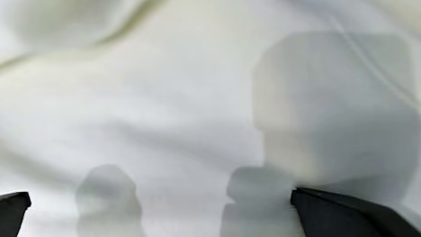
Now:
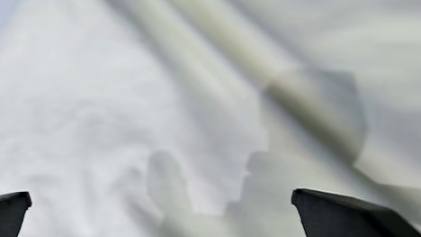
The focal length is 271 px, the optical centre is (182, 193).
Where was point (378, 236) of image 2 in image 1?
on the gripper
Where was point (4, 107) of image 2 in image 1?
out of view
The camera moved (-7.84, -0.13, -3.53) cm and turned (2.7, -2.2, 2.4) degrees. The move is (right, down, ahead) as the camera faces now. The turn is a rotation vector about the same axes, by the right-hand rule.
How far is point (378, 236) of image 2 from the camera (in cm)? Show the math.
Same point in image 1: it moves with the camera, so can't triangulate
Depth: about 6.0 cm
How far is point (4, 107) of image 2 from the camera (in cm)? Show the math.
Same point in image 1: out of view, so can't triangulate
Depth: about 24.9 cm
